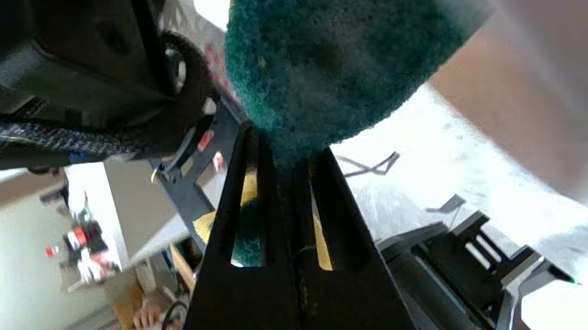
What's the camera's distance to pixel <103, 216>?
Pixel <103, 216> sits about 63.1 inches away.
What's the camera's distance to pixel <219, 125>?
Pixel <219, 125> sits about 20.1 inches away.
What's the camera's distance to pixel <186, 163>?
Pixel <186, 163> sits about 21.4 inches away.
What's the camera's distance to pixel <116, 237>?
Pixel <116, 237> sits about 62.6 inches away.
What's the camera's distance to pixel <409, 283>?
Pixel <409, 283> sits about 20.4 inches away.
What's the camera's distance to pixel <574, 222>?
Pixel <574, 222> sits about 8.8 inches away.
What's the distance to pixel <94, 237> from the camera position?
Depth: 65.1 inches.
